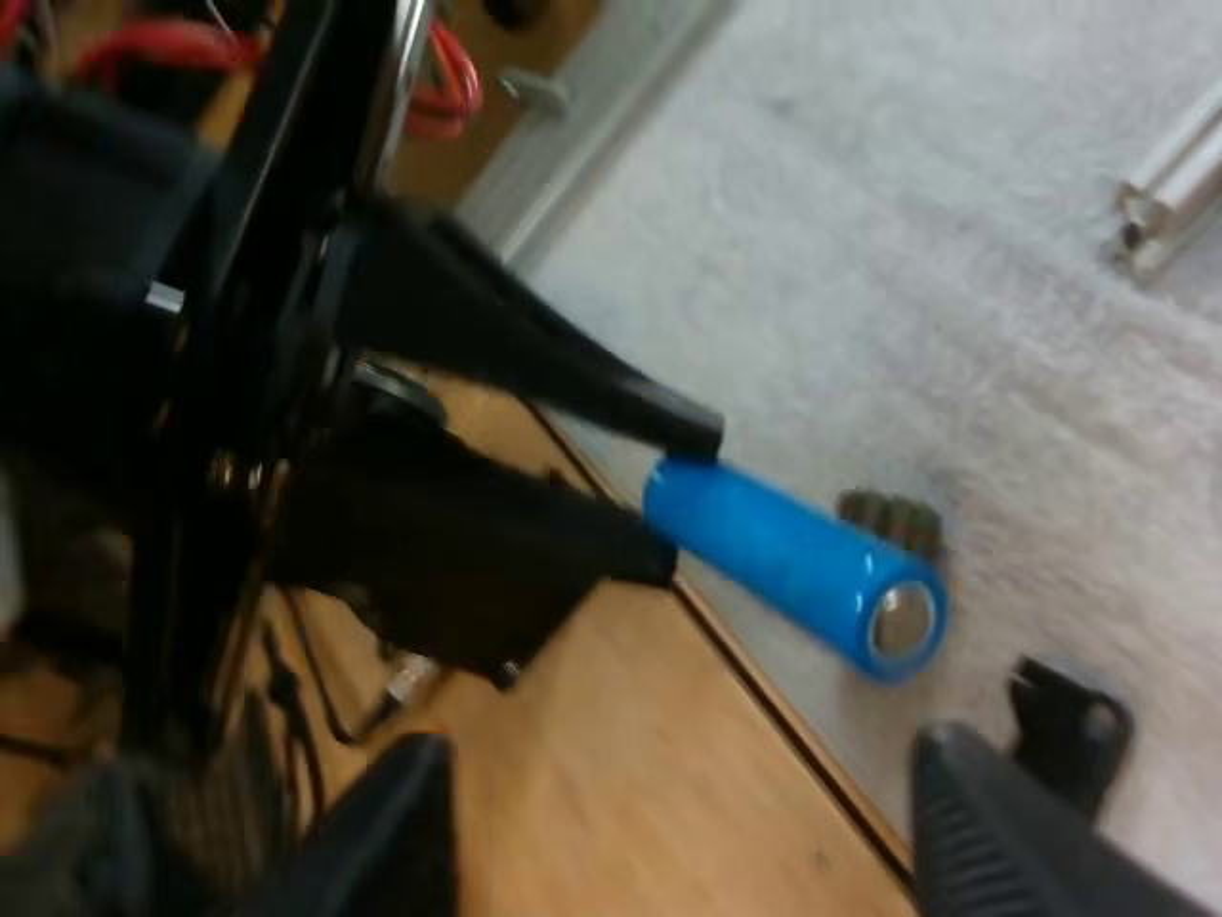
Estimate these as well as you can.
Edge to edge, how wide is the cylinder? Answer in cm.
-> 1.7 cm
